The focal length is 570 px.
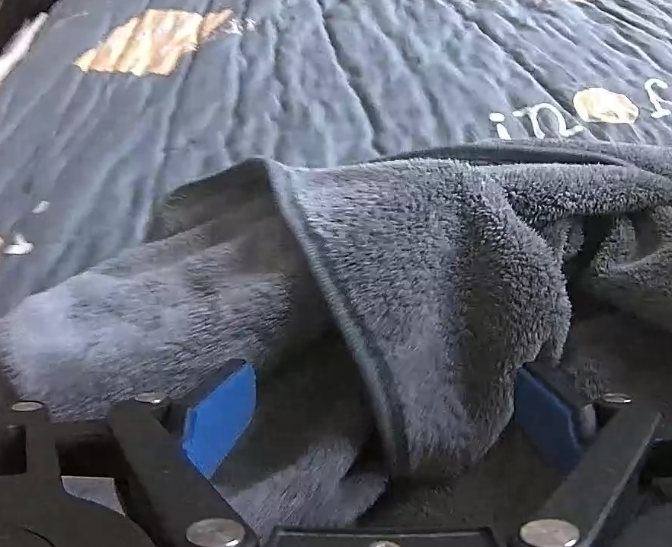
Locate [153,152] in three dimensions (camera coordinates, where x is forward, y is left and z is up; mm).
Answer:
(467, 159, 102)

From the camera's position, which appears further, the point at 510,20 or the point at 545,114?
the point at 510,20

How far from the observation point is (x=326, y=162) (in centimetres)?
41.5

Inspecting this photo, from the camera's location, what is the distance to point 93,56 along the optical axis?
0.689 metres

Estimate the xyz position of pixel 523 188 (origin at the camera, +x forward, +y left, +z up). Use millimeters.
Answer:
(197, -68, 30)

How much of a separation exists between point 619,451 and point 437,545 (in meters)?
0.035

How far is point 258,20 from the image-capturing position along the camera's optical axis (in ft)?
2.213

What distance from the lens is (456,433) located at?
180 millimetres

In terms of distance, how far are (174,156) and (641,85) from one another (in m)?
0.419

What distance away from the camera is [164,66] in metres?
0.627

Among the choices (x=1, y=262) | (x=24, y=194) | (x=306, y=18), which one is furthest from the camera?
(x=306, y=18)

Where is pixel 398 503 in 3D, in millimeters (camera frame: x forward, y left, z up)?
(187, -20, -81)

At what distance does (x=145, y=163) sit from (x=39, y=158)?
145mm

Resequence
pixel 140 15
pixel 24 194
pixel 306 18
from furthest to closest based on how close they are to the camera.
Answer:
pixel 140 15
pixel 306 18
pixel 24 194

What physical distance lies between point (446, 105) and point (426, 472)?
0.346 meters

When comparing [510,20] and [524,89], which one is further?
[510,20]

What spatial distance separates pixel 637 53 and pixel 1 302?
614 millimetres

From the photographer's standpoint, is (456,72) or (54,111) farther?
(54,111)

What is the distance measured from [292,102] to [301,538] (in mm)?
467

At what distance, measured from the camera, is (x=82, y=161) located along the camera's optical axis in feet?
1.551

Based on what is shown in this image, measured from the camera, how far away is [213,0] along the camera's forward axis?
0.780 metres

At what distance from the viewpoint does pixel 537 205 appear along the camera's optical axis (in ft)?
0.646

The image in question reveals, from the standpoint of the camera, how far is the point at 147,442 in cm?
8.7
